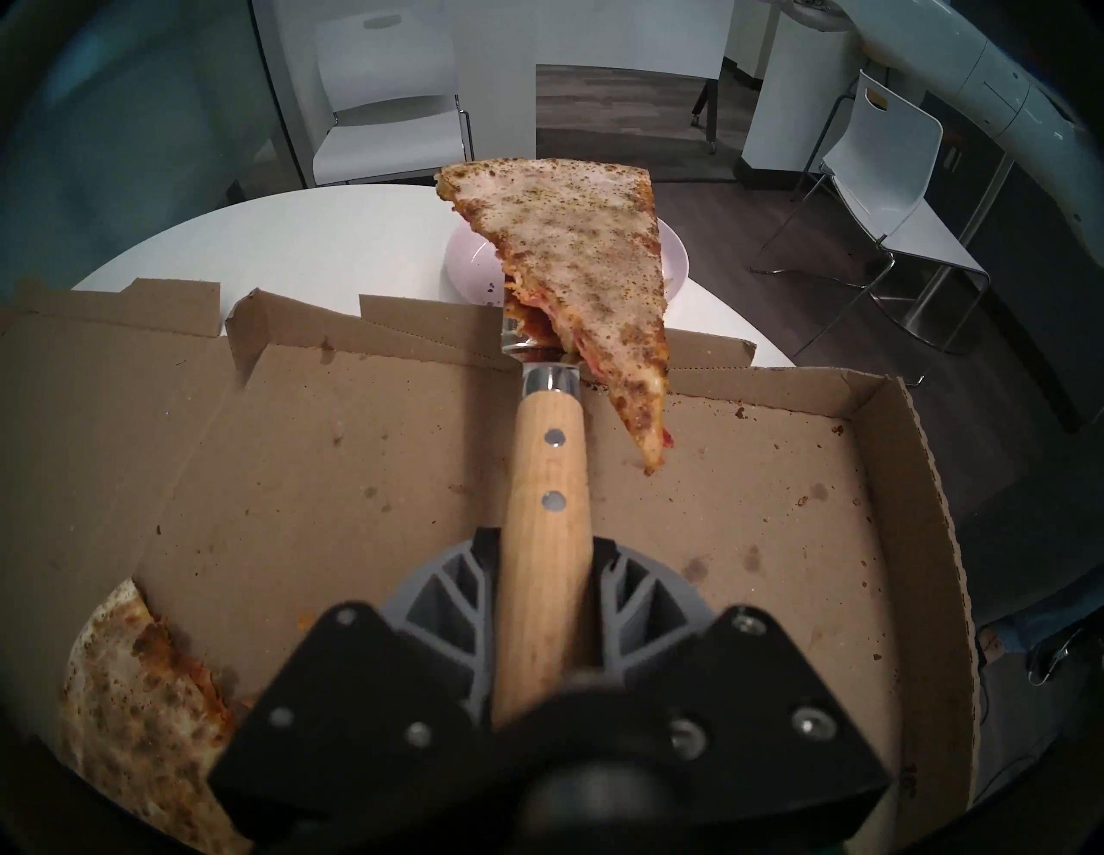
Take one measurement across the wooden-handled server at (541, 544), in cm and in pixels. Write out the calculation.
Real span ≈ 2.5 cm
Opposite edges: (501, 543), (592, 547)
Span in pixels = √((592 − 501)² + (547 − 543)²) = 91 px
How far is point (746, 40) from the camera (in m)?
2.941
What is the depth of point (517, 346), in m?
0.191
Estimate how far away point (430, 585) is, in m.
0.093
